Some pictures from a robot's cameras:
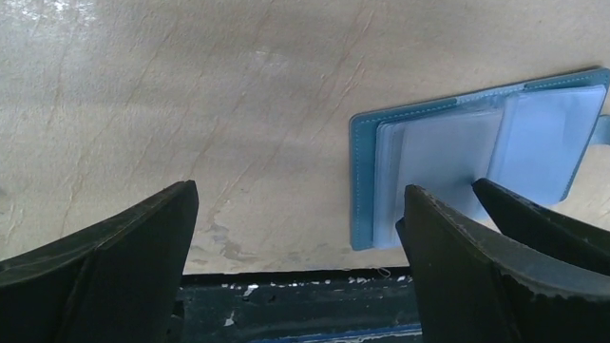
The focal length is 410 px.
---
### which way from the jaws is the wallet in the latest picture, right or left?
right

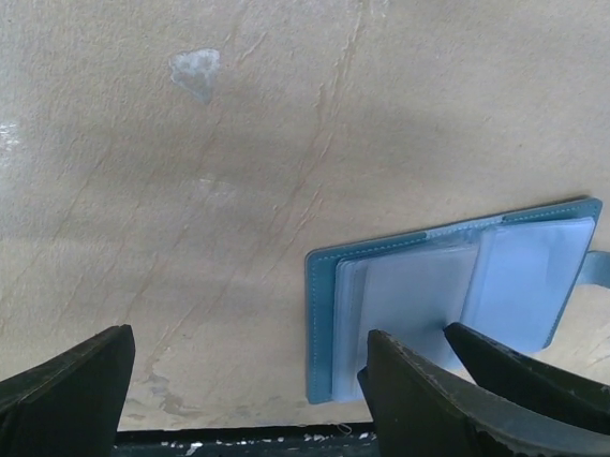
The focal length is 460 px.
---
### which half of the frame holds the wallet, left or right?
right

